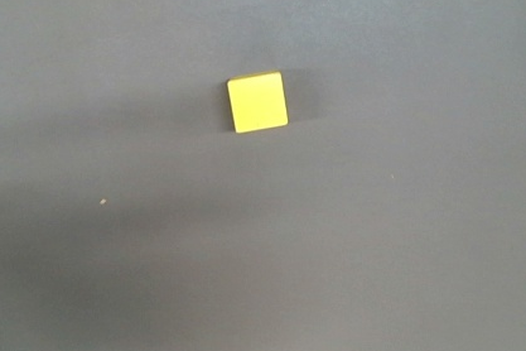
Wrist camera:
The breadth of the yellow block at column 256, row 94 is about 51 millimeters.
